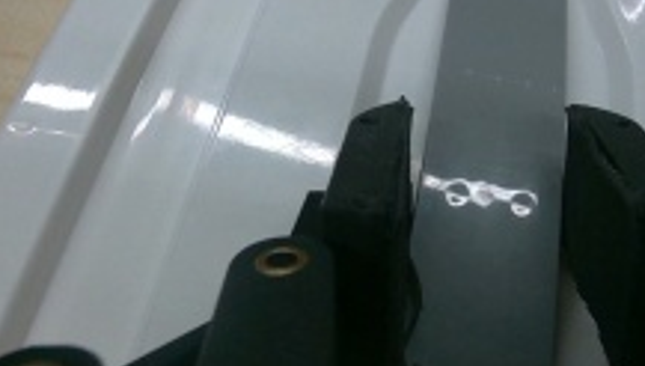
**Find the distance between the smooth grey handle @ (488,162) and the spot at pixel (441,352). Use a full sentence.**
A string stretched from the smooth grey handle @ (488,162) to the spot at pixel (441,352) would measure 29 mm.

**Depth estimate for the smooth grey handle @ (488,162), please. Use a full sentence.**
From where the picture was taken, the smooth grey handle @ (488,162) is about 96 mm away.

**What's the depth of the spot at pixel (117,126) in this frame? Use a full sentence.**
In this image, the depth of the spot at pixel (117,126) is roughly 128 mm.

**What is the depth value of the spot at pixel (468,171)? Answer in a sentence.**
The distance from the camera to the spot at pixel (468,171) comes out to 95 mm.

